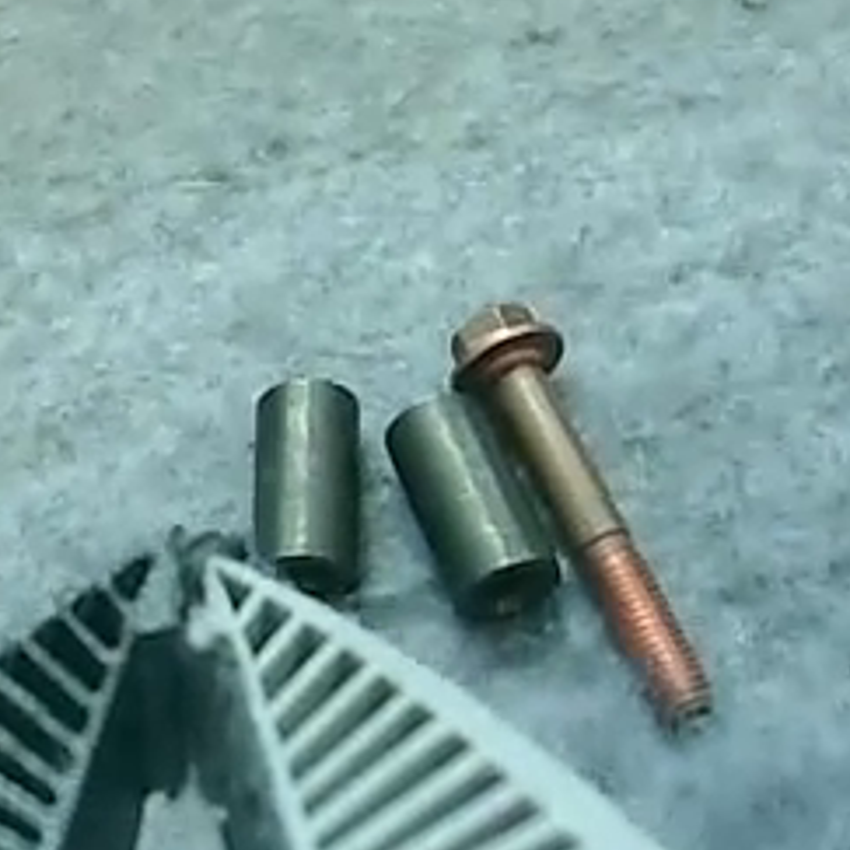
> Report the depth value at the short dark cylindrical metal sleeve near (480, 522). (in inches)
9.6in
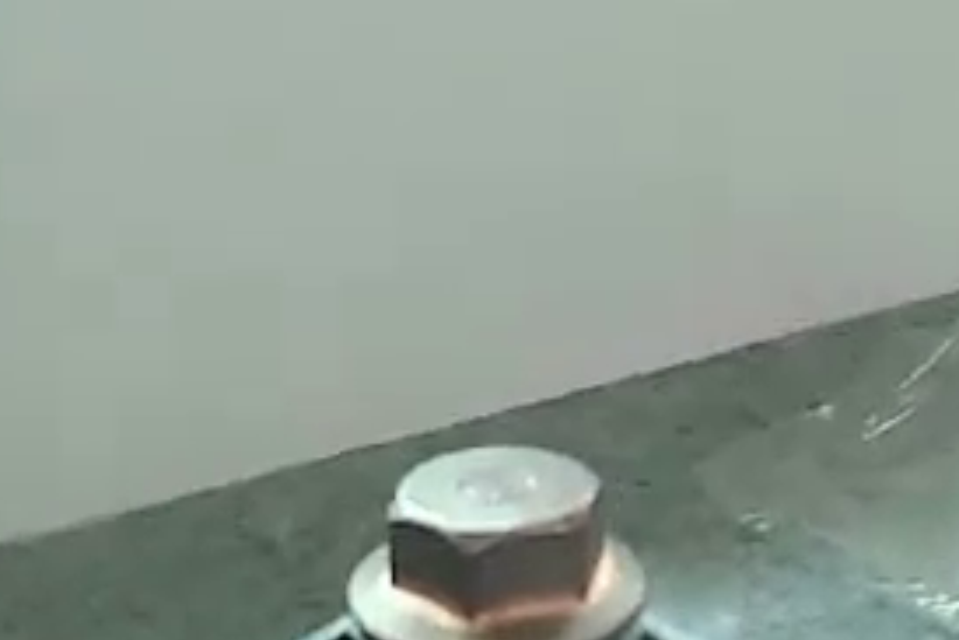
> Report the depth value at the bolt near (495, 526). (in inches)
4.6in
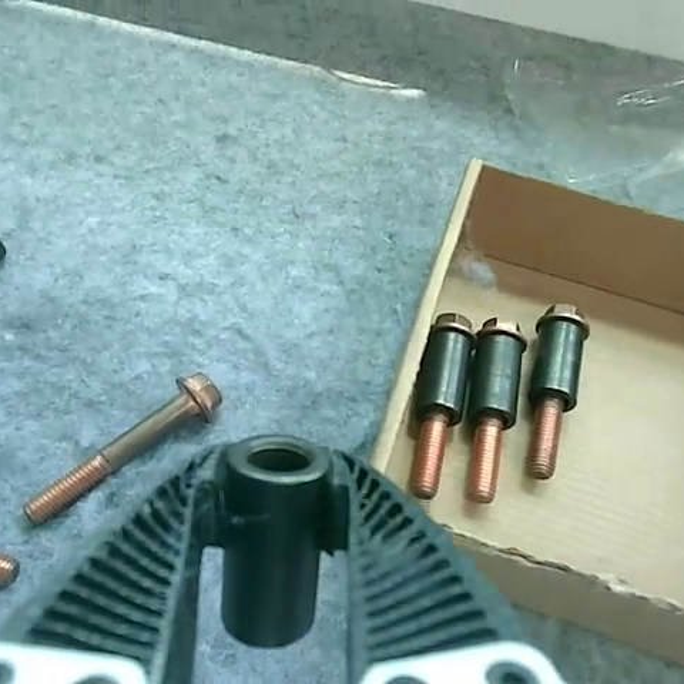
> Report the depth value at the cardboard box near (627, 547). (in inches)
8.7in
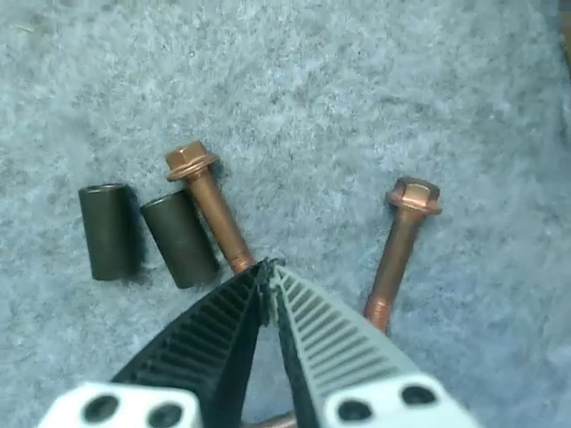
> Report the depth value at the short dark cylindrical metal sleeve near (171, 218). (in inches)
5.7in
